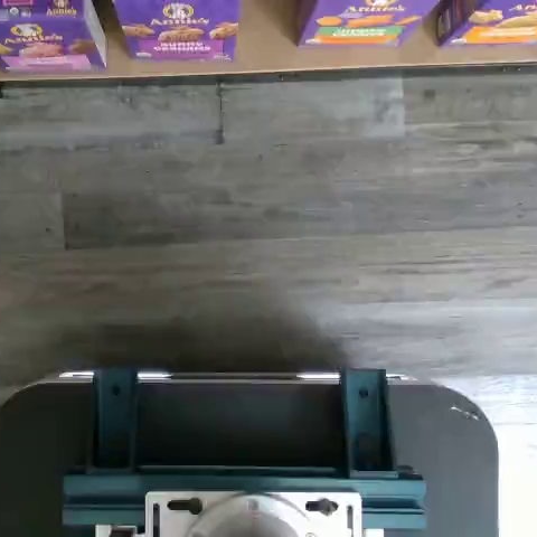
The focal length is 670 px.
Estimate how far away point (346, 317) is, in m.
0.981
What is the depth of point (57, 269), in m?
0.995
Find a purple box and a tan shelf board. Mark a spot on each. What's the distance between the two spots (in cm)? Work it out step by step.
Purple box: pixel (161, 28), depth ≈ 80.1 cm
Tan shelf board: pixel (267, 49), depth ≈ 92.1 cm
Difference in the image plane ≈ 14.0 cm
Depth difference = 92.1 − 80.1 = 12.0 cm
Straight-line distance = √(difference in the image plane² + depth difference²) = √(14.0² + 12.0²) = 18.4 cm
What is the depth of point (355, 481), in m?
0.584
